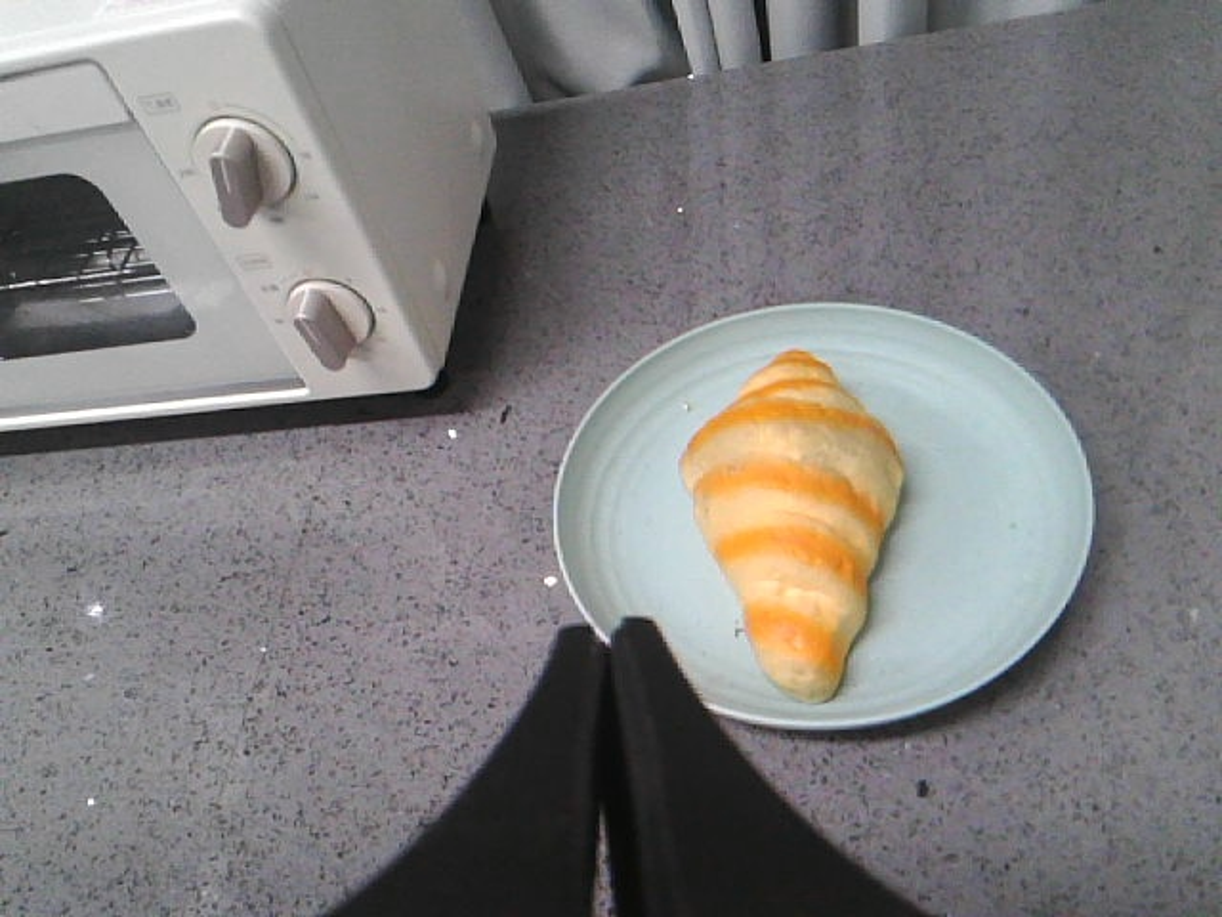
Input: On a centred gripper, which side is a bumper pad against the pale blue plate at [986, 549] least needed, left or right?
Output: left
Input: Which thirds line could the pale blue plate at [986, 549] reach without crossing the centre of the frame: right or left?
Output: right
